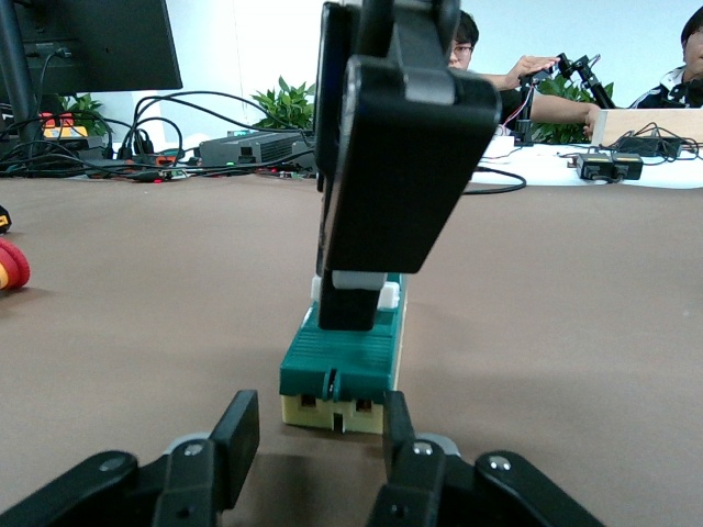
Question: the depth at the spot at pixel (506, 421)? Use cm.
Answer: 17.3

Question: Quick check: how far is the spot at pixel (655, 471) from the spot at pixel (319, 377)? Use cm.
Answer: 12.4

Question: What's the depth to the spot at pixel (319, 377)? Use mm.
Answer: 159

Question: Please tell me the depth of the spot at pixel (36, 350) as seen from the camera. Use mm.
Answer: 228

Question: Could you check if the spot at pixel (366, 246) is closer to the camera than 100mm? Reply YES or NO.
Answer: NO

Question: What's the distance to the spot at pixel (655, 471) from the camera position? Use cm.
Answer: 14.9

